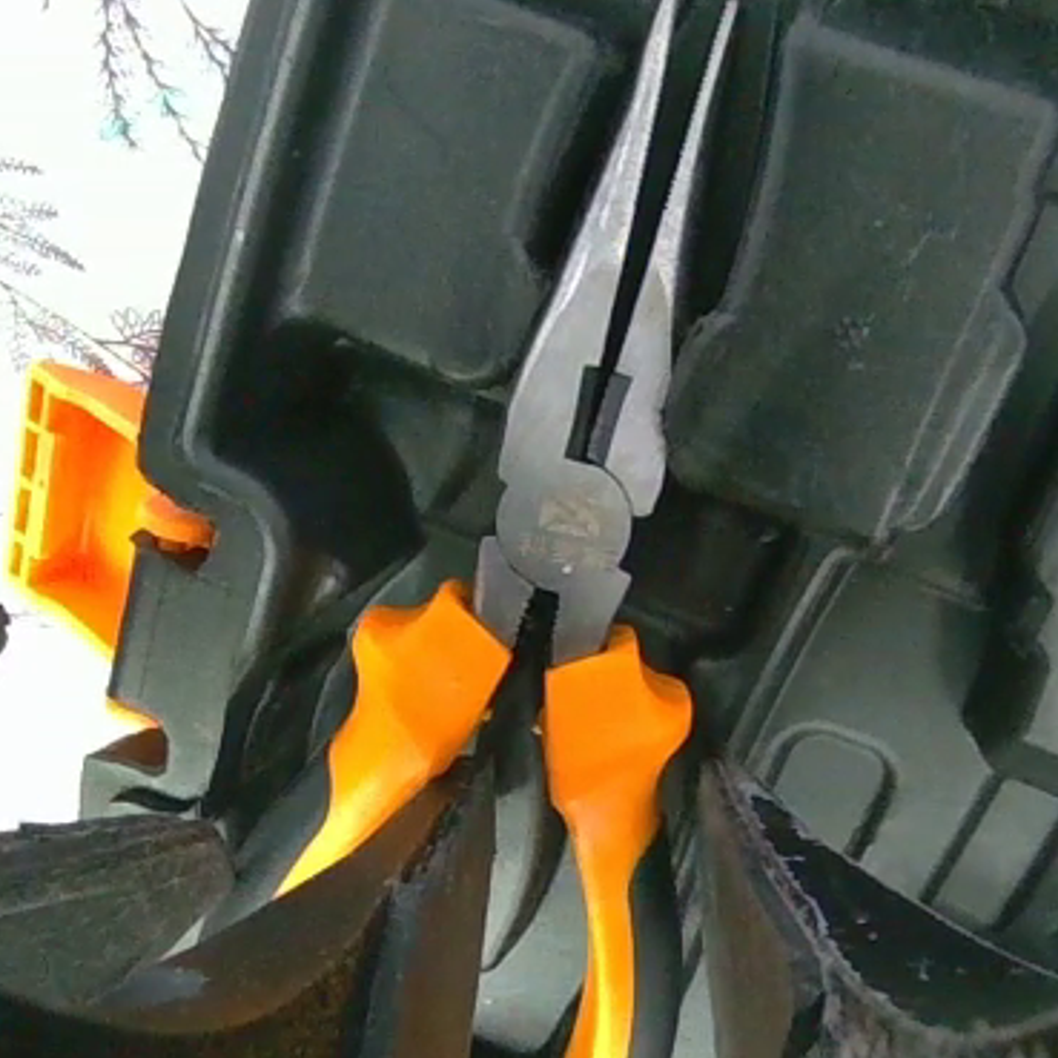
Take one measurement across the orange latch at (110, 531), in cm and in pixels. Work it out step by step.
Physical size ≈ 4.1 cm
Opposite edges: (96, 645), (129, 386)
Apparent size = √((129 − 96)² + (645 − 386)²) = 261 px
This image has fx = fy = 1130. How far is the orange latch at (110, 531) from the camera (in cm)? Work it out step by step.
Distance = focal length × physical size ÷ apparent size = 1130 × 4.1 ÷ 261 = 17.8 cm
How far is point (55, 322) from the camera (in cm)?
16.6
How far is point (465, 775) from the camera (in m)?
0.13
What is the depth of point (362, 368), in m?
0.15
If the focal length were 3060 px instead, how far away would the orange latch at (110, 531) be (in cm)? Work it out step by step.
Distance = focal length × physical size ÷ apparent size = 3060 × 4.1 ÷ 261 = 48.1 cm
